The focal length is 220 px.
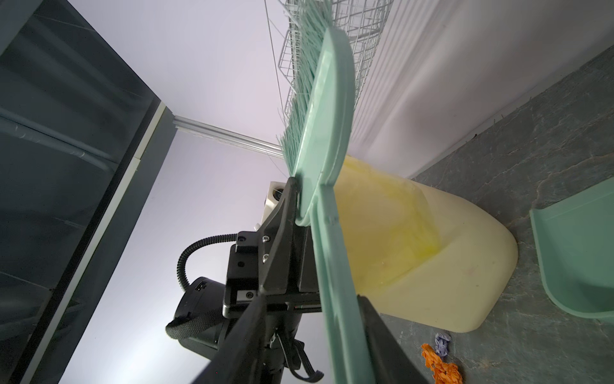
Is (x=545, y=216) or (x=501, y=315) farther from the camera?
(x=501, y=315)

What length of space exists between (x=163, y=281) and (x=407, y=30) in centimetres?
98.0

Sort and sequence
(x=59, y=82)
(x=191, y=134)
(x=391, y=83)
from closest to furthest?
(x=391, y=83) < (x=191, y=134) < (x=59, y=82)

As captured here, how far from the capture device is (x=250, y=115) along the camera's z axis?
0.738 metres

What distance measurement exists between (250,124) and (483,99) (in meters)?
0.664

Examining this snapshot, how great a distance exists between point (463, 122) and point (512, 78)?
0.119 m

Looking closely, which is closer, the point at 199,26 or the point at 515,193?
the point at 515,193

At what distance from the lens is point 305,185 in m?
0.136

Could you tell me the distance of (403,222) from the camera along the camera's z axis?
0.895 ft

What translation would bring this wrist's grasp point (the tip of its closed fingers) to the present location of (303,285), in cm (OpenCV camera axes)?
(-0.4, 2.2, 7.3)

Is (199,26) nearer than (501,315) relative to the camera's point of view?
No

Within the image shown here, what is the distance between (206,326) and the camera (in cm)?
20.8

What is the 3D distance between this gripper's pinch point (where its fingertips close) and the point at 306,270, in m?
0.073

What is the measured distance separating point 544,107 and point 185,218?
99.0 cm

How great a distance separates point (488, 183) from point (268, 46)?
0.494 metres

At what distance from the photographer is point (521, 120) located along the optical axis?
336 millimetres

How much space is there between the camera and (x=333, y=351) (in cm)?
8.0

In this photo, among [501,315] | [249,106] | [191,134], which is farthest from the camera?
[191,134]

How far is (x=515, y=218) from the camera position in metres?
0.305

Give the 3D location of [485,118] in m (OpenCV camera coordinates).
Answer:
(0.342, -0.122, 0.422)

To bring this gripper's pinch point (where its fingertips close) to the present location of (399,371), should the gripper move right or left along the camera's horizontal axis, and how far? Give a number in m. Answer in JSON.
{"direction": "right", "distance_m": 0.025}

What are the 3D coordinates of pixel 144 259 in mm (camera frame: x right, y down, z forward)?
(-613, 256, 791)

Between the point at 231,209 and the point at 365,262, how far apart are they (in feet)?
2.202

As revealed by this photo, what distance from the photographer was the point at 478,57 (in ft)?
1.104

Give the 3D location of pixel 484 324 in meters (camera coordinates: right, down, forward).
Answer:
(0.250, 0.189, 0.310)

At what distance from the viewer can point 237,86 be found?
61.9cm

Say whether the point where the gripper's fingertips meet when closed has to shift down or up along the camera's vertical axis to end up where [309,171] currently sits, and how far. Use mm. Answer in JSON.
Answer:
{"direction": "up", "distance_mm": 58}
